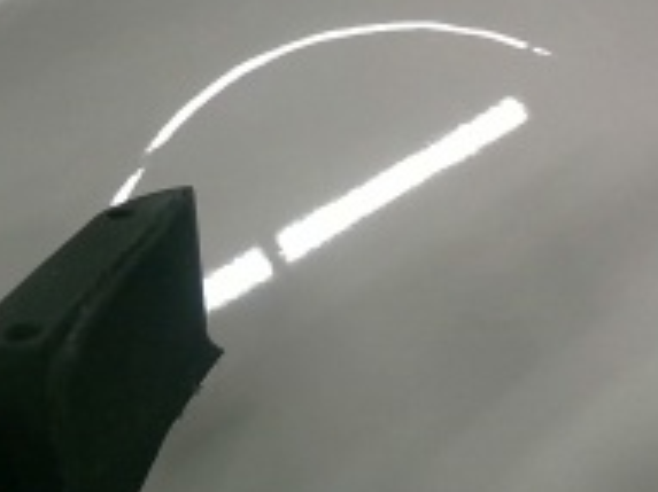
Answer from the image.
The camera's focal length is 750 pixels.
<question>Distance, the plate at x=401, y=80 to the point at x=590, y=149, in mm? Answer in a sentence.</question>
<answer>In the real scene, the plate at x=401, y=80 and the point at x=590, y=149 are separated by 42 mm, point to point.</answer>
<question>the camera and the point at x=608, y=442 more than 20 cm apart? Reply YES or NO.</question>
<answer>NO.</answer>
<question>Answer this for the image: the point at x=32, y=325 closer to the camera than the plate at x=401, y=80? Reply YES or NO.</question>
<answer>YES.</answer>
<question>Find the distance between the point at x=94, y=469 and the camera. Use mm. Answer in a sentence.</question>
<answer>Relative to the camera, the point at x=94, y=469 sits at a depth of 73 mm.</answer>
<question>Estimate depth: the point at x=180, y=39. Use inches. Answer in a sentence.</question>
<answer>In camera coordinates, the point at x=180, y=39 has a depth of 5.7 in.</answer>
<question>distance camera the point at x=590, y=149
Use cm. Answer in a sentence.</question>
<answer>The point at x=590, y=149 lies at roughly 15.1 cm from the camera.</answer>
